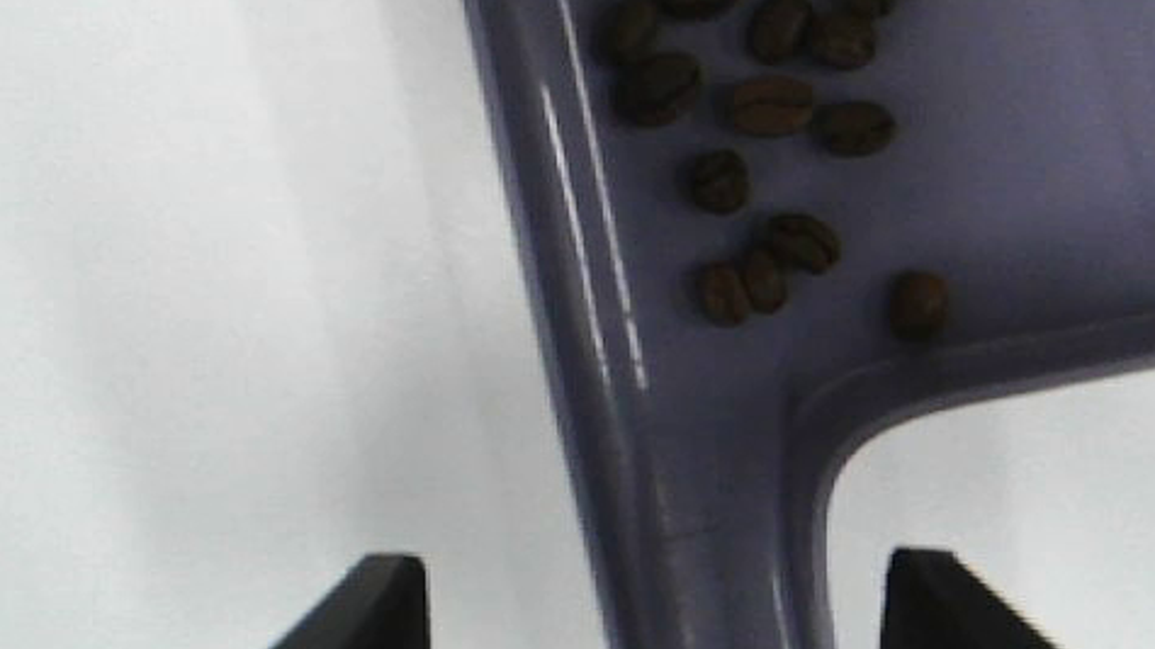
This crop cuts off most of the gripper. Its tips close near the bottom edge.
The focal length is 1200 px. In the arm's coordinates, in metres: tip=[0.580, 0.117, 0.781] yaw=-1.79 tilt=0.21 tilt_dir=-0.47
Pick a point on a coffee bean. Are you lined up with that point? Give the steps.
Coffee bean: at (769, 37)
Where the gripper would land: (625, 487)
Gap right in the image ~ 0.018 m
Gap up in the image ~ 0.063 m
Image right, in the arm's axes = (cos(yaw), sin(yaw)) = (cos(-1.79), sin(-1.79)) = (-0.217, -0.976)
Image up, in the arm's axes = (-sin(yaw), cos(yaw)) = (0.976, -0.217)
Move = gap right * image right + gap up * image up = 0.018 * (-0.217, -0.976) + 0.063 * (0.976, -0.217) = (0.058, -0.031) m
Target = tip + move = (0.580, 0.117) + (0.058, -0.031) = (0.638, 0.086) m
Distance to move = sqrt(0.058**2 + (-0.031)**2) = 0.066 m
Lined up (within 0.02 m)? 0.066 >= 0.02, so no
